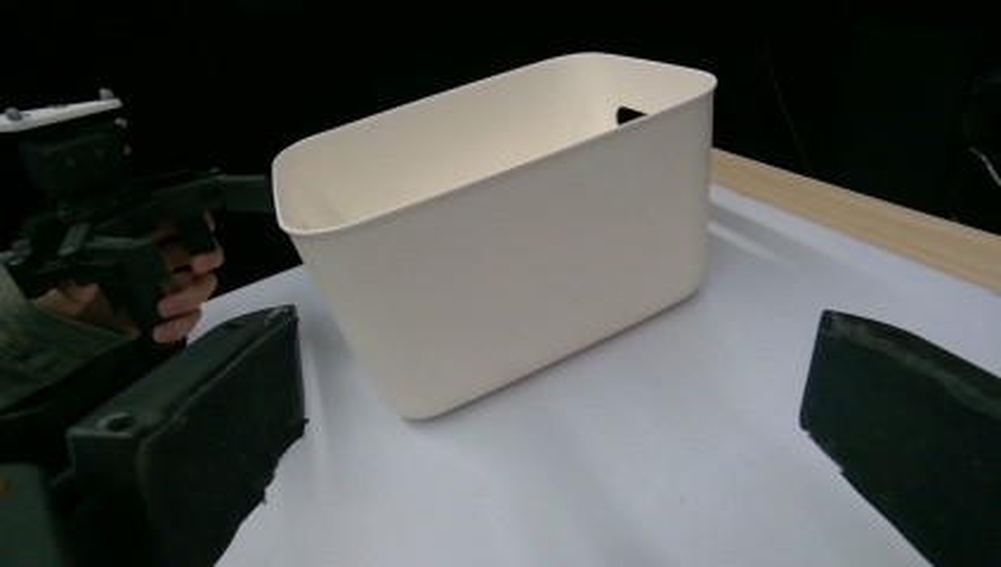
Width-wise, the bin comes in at 23.0 cm.
